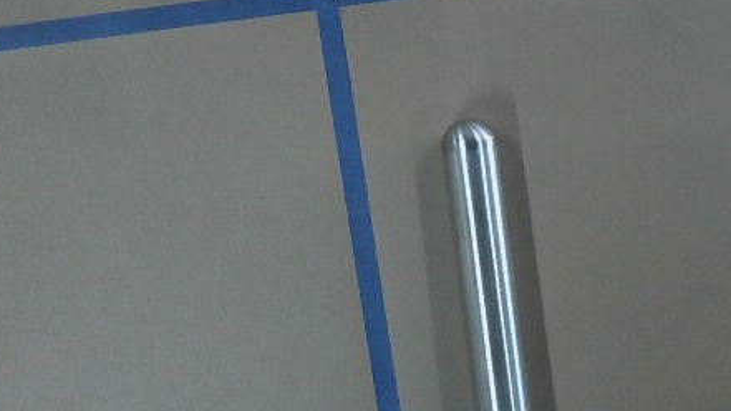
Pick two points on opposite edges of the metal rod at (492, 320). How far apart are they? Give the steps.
Real size: about 2.1 cm
Endpoints: (467, 324), (515, 318)
Apparent size = sqrt((515 - 467)^2 + (324 - 318)^2) = 48 px
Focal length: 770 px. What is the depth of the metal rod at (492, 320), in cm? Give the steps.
Depth = focal length * real size / apparent size = 770 * 2.1 / 48 = 33.7 cm
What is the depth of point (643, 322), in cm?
34.8
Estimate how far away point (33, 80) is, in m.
0.32
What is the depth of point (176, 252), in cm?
32.5
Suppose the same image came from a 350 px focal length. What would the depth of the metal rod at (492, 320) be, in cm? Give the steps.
Depth = focal length * real size / apparent size = 350 * 2.1 / 48 = 15.3 cm
